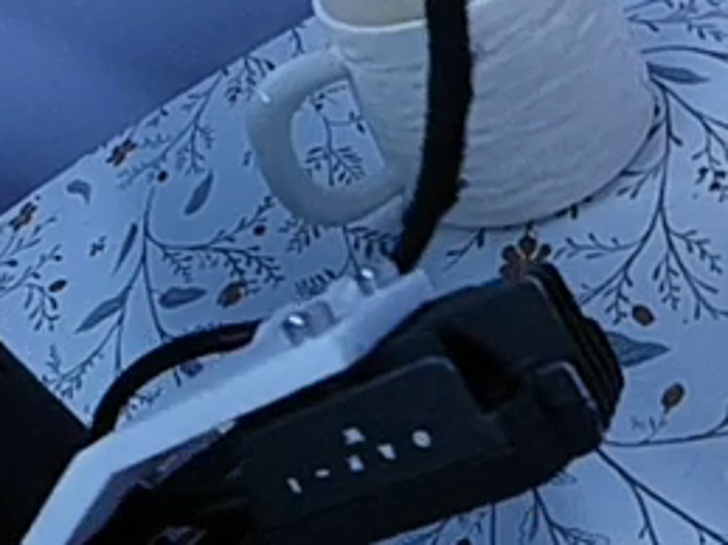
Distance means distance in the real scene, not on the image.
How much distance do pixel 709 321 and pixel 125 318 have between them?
23.1cm

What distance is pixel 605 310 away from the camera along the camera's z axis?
282mm

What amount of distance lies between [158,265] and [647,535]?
0.241 metres

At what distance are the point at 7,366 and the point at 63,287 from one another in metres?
0.248

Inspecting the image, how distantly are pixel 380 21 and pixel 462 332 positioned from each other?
0.708 feet

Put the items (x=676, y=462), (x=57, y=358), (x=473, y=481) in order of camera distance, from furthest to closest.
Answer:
1. (x=57, y=358)
2. (x=676, y=462)
3. (x=473, y=481)

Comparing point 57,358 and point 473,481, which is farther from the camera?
point 57,358

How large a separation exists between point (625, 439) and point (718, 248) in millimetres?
71

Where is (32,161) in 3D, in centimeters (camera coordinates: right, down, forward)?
(-19.9, -6.9, 55.2)

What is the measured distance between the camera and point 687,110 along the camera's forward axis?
32.3 centimetres

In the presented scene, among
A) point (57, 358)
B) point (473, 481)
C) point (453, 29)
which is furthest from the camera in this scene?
point (57, 358)

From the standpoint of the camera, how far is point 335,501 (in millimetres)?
127

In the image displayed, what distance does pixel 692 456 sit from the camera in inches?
9.33

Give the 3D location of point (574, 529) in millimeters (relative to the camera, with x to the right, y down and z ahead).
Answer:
(55, 67, 238)

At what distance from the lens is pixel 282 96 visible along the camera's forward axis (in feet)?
0.985

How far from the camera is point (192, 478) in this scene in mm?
159

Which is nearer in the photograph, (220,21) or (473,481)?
(473,481)

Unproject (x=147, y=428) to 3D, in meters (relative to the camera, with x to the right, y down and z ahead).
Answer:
(-0.030, 0.021, 0.130)

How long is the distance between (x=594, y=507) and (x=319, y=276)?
0.475ft

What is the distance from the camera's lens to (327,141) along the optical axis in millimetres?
403

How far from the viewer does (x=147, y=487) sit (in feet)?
0.535

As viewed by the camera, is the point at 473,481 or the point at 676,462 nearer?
the point at 473,481

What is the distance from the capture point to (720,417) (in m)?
0.241
